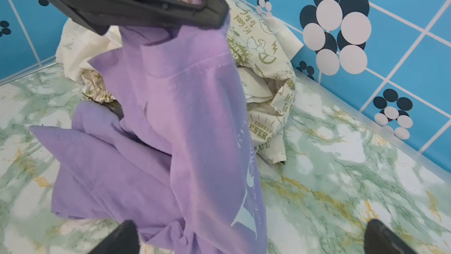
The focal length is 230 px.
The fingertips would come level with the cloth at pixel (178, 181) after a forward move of 0.07 meters.
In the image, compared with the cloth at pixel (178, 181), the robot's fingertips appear lower.
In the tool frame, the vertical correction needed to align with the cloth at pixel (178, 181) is 0.04 meters down.
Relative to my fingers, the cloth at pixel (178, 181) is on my left.
